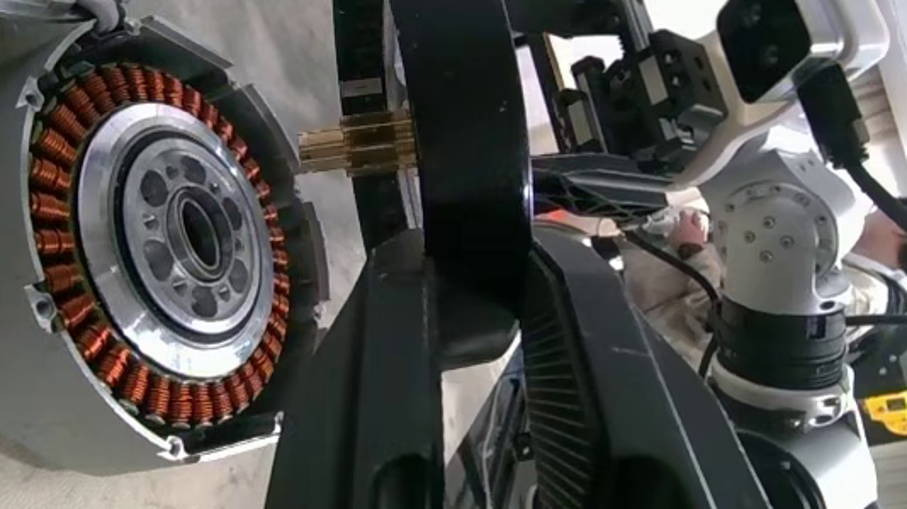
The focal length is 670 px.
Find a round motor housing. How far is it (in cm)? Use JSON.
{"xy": [123, 248], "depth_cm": 12.3}
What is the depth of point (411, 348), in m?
0.067
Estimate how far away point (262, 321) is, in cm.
15.8
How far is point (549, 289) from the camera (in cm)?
7.7
